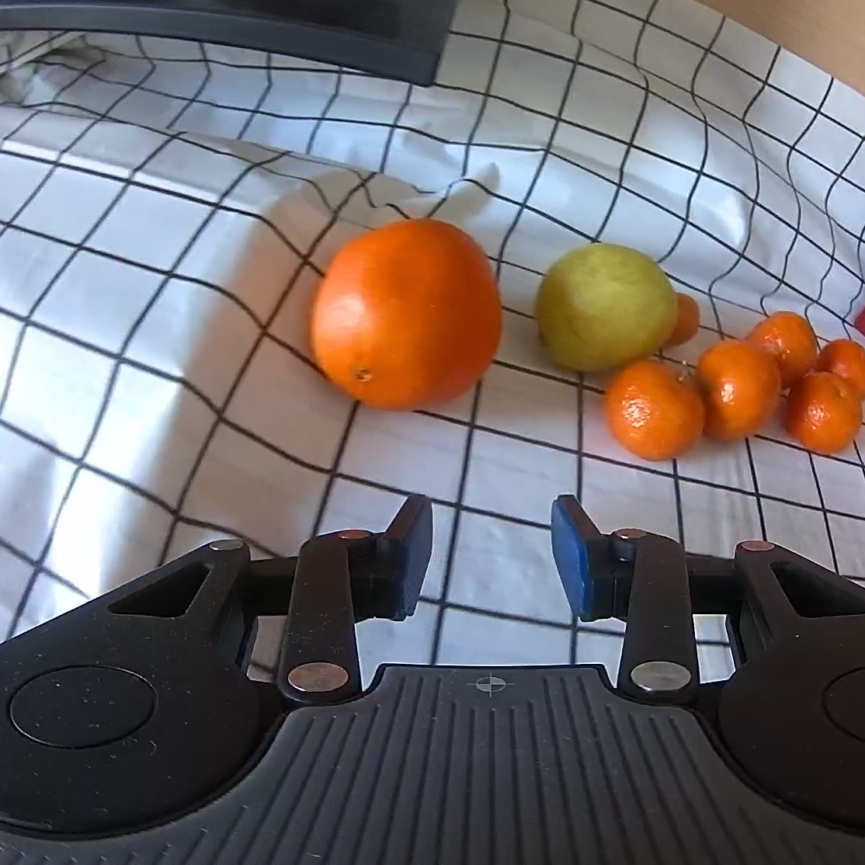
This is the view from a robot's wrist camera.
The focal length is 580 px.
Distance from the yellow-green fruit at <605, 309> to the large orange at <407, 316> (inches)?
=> 3.7 in
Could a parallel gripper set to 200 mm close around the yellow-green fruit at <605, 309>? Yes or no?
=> Yes
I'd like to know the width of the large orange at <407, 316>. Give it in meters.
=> 0.072 m
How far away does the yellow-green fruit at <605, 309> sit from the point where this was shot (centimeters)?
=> 24.5 cm
